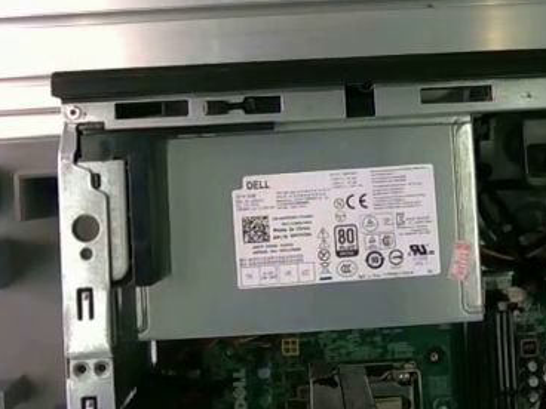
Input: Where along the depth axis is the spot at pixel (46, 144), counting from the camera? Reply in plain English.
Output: Roughly 0.381 metres from the viewpoint.
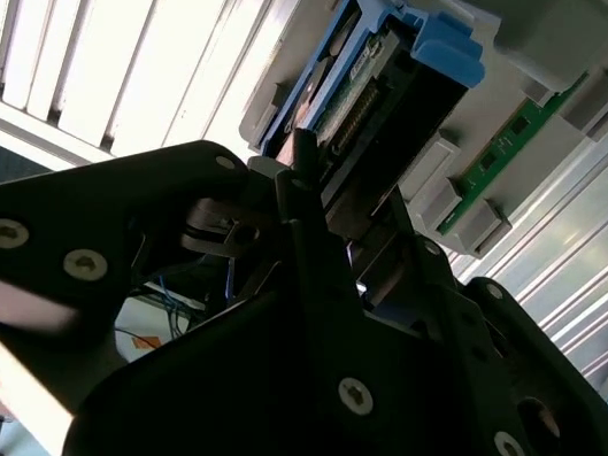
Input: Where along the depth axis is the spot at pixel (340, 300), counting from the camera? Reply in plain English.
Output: Roughly 0.084 metres from the viewpoint.
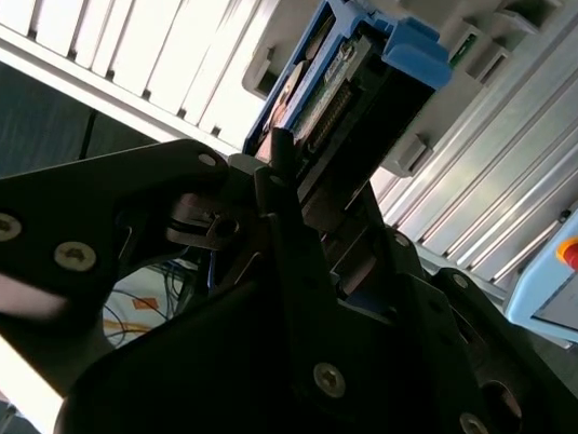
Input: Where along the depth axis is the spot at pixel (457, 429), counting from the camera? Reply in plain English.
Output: Roughly 0.069 metres from the viewpoint.
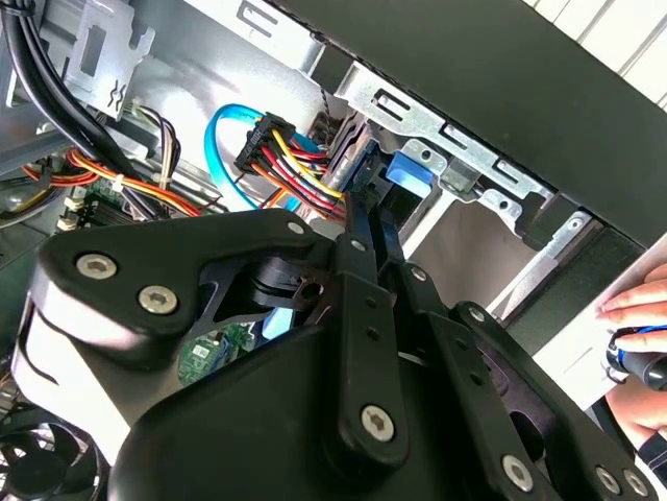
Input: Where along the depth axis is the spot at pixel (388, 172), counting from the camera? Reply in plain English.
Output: Roughly 0.148 metres from the viewpoint.
